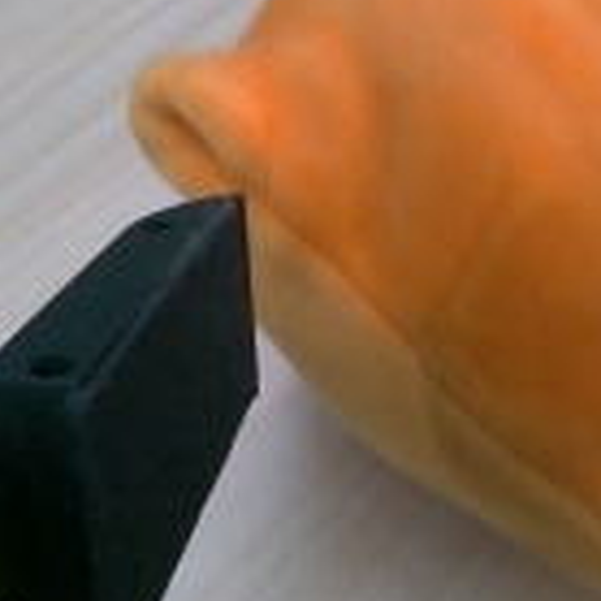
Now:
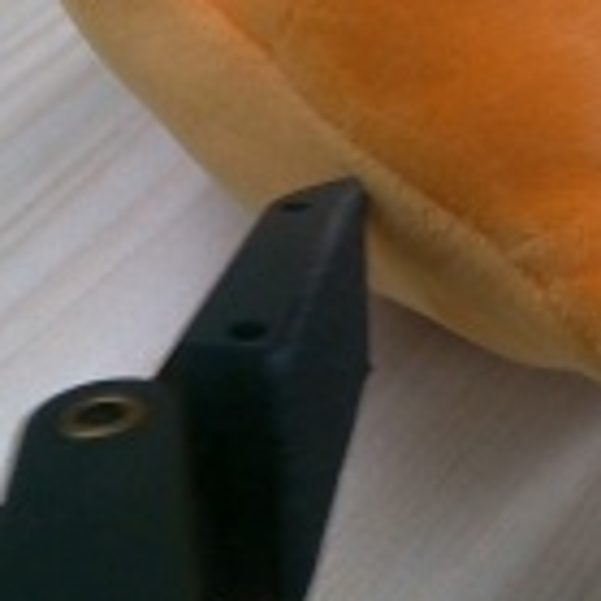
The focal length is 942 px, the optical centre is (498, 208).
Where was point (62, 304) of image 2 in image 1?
hidden
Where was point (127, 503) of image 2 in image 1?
on the gripper
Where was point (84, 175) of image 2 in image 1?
hidden
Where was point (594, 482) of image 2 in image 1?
out of view
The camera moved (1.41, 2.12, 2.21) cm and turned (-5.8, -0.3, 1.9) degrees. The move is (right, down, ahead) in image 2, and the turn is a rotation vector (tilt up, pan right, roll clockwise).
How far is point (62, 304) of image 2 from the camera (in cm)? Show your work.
In image 1: hidden, so can't triangulate
Depth ≈ 16.4 cm
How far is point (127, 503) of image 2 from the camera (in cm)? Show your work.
In image 1: it moves with the camera, so can't triangulate
Depth ≈ 5.9 cm
